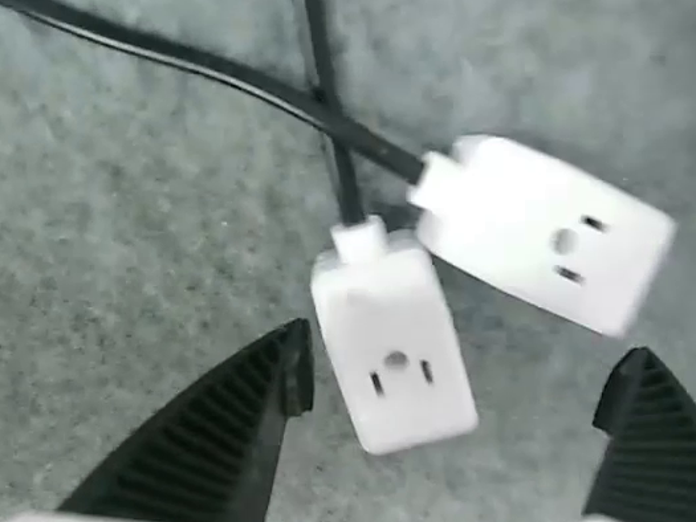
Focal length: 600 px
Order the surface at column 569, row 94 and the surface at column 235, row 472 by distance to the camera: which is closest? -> the surface at column 235, row 472
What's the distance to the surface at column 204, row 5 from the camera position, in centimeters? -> 12.8 cm
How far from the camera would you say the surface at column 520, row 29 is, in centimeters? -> 13.4 cm
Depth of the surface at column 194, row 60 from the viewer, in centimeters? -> 13.0 cm
